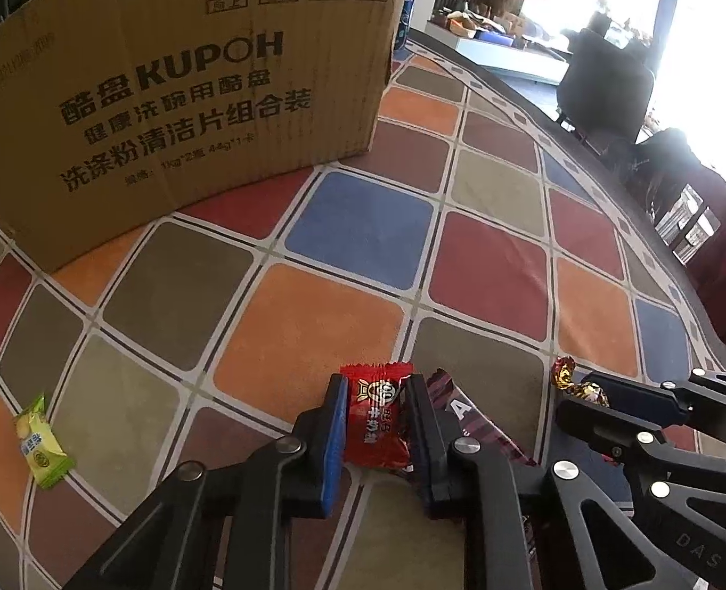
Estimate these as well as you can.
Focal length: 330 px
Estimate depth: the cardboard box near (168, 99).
4.1 in
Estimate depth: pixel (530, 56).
71.5 in
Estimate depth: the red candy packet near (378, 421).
4.3 in
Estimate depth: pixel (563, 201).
8.4 in
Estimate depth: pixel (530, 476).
2.6 in
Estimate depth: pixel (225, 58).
4.1 in
